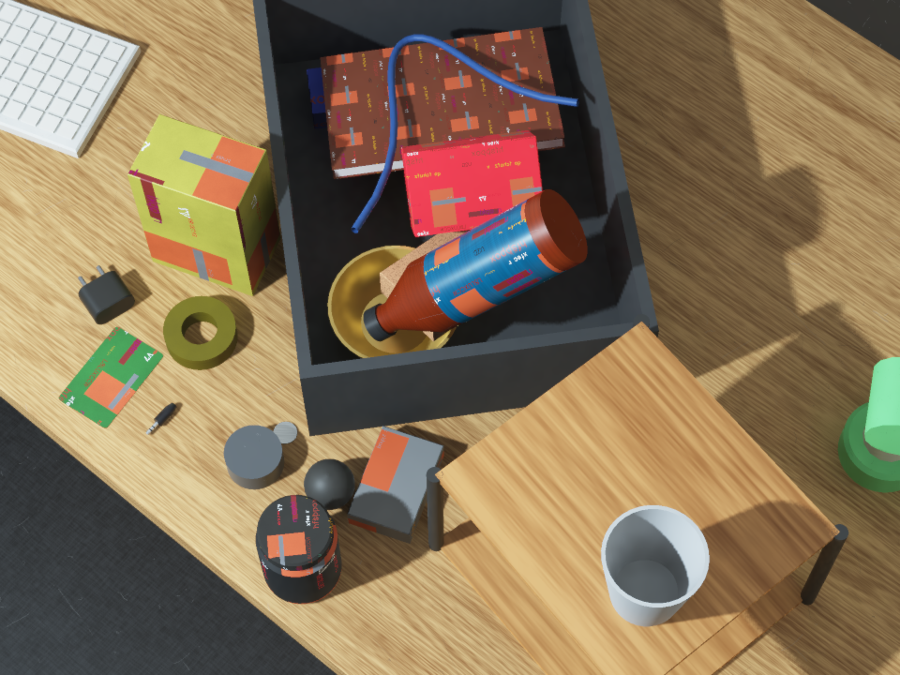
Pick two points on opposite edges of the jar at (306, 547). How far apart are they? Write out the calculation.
True size ≈ 6.5 cm
Edge pixels: (259, 555), (338, 542)
Apparent size = sqrt((338 - 259)^2 + (555 - 542)^2) = 80 px
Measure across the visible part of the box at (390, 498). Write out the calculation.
True size ≈ 9.0 cm
Edge pixels: (377, 532), (414, 436)
Apparent size = sqrt((414 - 377)^2 + (532 - 436)^2) = 103 px
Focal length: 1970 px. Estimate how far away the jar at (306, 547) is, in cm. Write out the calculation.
Distance = focal length * true size / apparent size = 1970 * 6.5 / 80 = 160.1 cm
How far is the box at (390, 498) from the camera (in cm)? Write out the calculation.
Distance = focal length * true size / apparent size = 1970 * 9.0 / 103 = 172.1 cm
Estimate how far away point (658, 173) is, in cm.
183.8
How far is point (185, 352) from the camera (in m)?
1.737
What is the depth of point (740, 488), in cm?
153.0
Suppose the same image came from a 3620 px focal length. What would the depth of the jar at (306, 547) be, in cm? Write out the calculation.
Distance = focal length * true size / apparent size = 3620 * 6.5 / 80 = 294.1 cm
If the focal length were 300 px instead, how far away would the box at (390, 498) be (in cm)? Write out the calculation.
Distance = focal length * true size / apparent size = 300 * 9.0 / 103 = 26.2 cm
